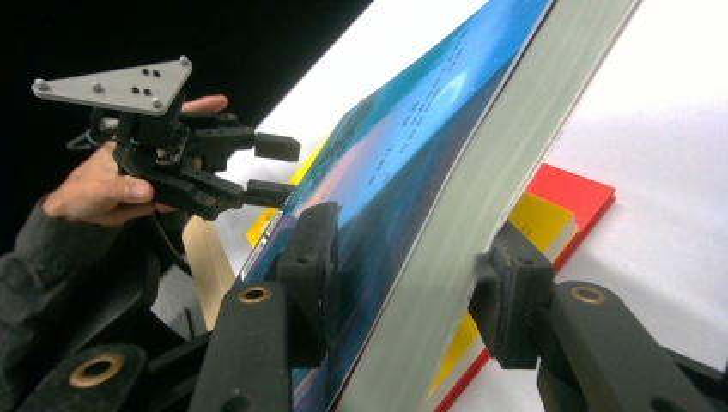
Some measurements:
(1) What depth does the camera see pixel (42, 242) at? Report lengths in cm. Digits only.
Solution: 31.8
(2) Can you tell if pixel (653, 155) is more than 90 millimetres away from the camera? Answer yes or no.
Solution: yes
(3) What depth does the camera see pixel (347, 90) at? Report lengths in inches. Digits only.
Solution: 16.3
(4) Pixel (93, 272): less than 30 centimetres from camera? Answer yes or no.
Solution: no
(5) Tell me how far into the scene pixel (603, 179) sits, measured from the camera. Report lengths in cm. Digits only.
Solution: 21.1
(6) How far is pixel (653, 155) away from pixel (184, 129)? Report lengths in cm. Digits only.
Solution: 31.7
